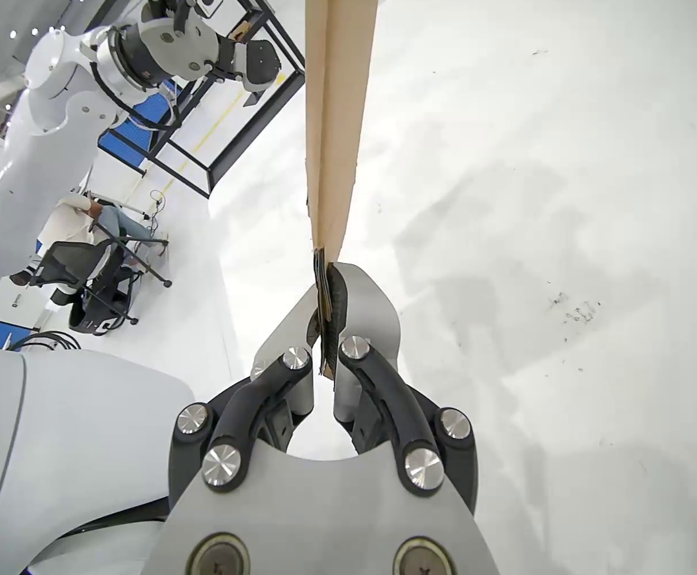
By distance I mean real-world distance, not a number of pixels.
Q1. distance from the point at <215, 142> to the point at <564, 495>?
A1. 311.6 centimetres.

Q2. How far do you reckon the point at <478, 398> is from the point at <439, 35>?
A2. 45.4 centimetres.

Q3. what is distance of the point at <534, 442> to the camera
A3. 16.9 centimetres.

